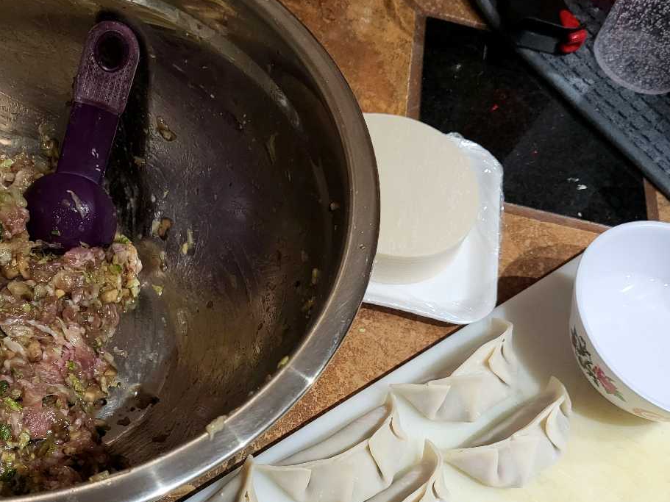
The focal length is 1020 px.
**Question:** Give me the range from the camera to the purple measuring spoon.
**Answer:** 464 mm

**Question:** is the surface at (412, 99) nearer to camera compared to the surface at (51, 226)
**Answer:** No

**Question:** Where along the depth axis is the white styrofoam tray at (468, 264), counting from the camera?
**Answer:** 539 mm

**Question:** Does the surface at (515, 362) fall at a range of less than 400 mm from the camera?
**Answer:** No

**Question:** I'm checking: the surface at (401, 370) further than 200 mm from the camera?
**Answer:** Yes

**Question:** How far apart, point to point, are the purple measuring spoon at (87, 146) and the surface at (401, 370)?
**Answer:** 189 mm

